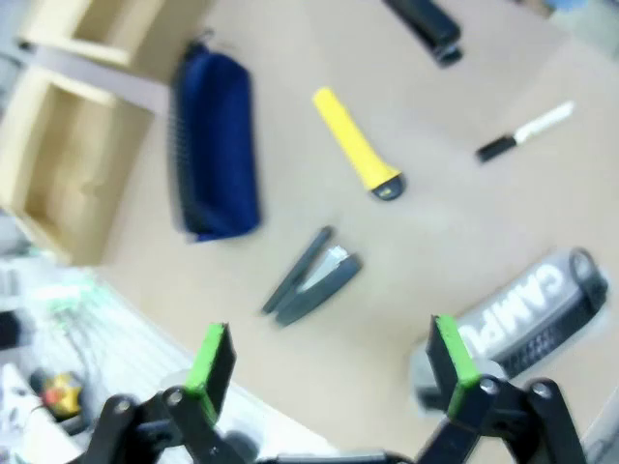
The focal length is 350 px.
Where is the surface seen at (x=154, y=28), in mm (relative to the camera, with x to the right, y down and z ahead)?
(-200, -274, 367)

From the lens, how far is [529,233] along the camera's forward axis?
320 mm

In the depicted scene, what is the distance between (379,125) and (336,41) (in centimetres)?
12.4

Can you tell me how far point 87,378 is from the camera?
699 mm

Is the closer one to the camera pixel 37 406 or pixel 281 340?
pixel 281 340

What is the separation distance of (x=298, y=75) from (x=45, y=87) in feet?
1.419

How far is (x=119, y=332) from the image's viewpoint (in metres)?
0.665

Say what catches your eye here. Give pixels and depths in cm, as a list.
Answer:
- stapler (311,275): 38.0 cm

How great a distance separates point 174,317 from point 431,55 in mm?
464

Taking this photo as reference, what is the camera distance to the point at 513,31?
319 millimetres

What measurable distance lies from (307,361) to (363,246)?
0.147 m

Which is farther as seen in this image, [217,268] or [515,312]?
[217,268]

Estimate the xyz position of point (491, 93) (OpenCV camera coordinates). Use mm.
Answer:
(202, -163, 330)

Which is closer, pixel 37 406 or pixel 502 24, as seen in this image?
pixel 502 24

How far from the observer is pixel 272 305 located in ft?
1.262

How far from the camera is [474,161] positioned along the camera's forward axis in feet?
1.109

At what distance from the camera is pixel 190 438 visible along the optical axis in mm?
80

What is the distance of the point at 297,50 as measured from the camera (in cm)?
39.5
